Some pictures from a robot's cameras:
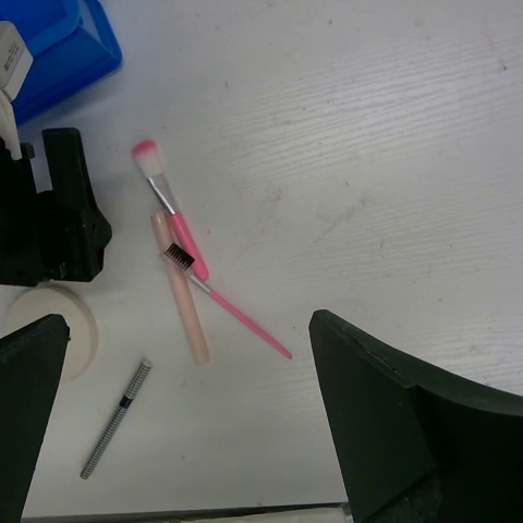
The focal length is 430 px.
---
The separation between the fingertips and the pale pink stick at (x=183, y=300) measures 20.5 centimetres.
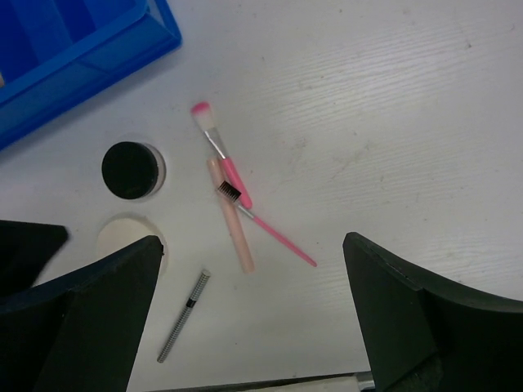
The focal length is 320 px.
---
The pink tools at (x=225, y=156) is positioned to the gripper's left.
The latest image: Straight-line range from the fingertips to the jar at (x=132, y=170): 23.3 centimetres.
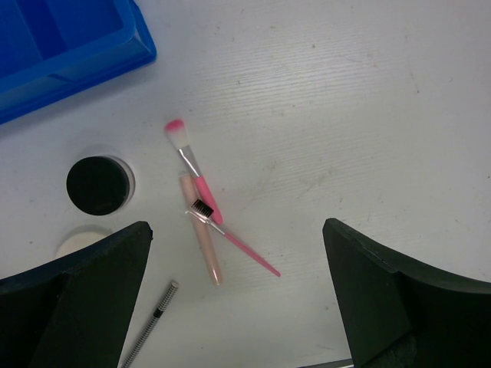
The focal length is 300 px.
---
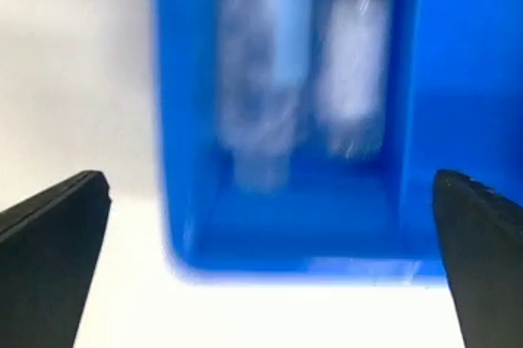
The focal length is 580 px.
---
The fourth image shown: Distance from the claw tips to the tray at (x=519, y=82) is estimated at 17.2 centimetres.
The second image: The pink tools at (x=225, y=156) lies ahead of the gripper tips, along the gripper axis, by 17.2 centimetres.
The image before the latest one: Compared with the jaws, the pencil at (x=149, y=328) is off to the left.
